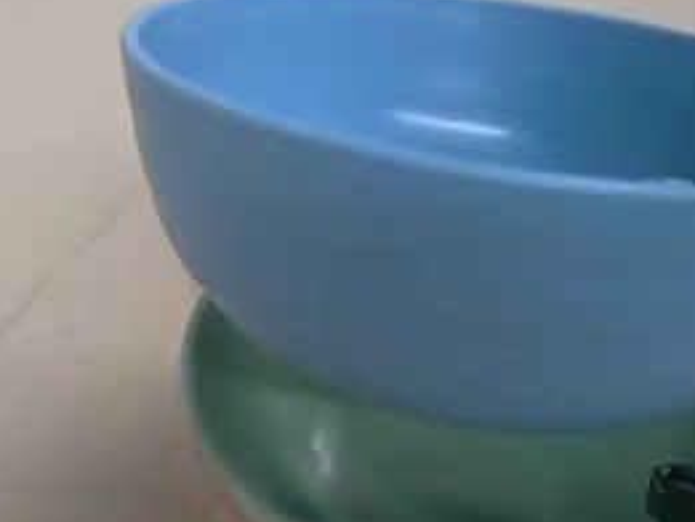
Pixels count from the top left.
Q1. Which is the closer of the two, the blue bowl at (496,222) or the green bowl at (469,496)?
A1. Between the blue bowl at (496,222) and the green bowl at (469,496), the lens is nearest to the blue bowl.

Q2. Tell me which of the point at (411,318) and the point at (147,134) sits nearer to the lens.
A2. Of the point at (411,318) and the point at (147,134), the lower depth value goes to the point at (411,318).

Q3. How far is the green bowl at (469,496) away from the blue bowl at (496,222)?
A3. The green bowl at (469,496) and the blue bowl at (496,222) are 0.113 metres apart.

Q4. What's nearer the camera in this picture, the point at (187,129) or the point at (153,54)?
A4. Of the point at (187,129) and the point at (153,54), nearest the camera position is the point at (187,129).

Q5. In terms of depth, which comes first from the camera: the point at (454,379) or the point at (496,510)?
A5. Weighing the point at (454,379) against the point at (496,510) for camera distance, the nearer is the point at (454,379).

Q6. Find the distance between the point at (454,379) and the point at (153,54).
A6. The distance separating the point at (454,379) and the point at (153,54) is roughly 0.093 metres.

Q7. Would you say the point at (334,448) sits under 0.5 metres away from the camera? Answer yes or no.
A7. yes

